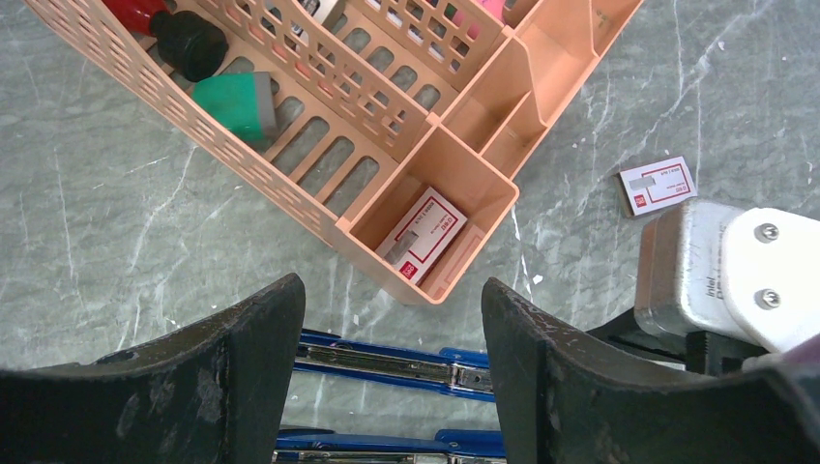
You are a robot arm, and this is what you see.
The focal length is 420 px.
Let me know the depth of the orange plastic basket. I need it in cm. Approx. 23.8 cm
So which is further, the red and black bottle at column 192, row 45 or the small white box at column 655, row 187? The small white box
